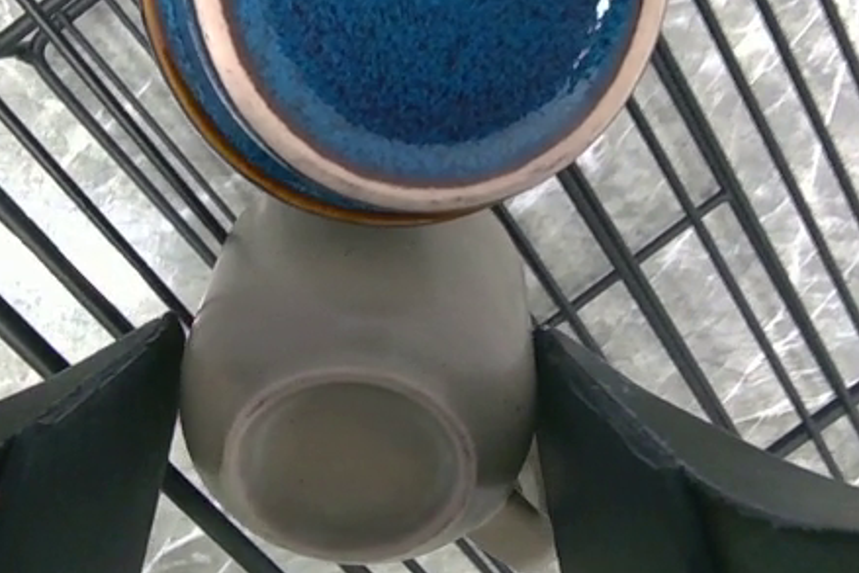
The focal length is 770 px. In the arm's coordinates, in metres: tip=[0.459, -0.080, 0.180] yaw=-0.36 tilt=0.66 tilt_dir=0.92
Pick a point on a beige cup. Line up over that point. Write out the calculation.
Beige cup: at (357, 372)
Where the gripper would land: (356, 340)
Offset right in the image ≈ -0.007 m
Offset up in the image ≈ 0.009 m (measured in the arm's xy plane; from this camera angle, the point appears below the landing spot)
Image right, in the arm's axes = (cos(yaw), sin(yaw)) = (cos(-0.36), sin(-0.36)) = (0.936, -0.352)
Image up, in the arm's axes = (-sin(yaw), cos(yaw)) = (0.352, 0.936)
Move = offset right · image right + offset up · image up = -0.007 · (0.936, -0.352) + 0.009 · (0.352, 0.936) = (-0.003, 0.011) m
Target = tip + move = (0.459, -0.080) + (-0.003, 0.011) = (0.456, -0.069) m
Length of the move = √((-0.003)² + 0.011²) = 0.011 m
Lined up to begin with (within 0.02 m)? 0.011 < 0.02, so yes
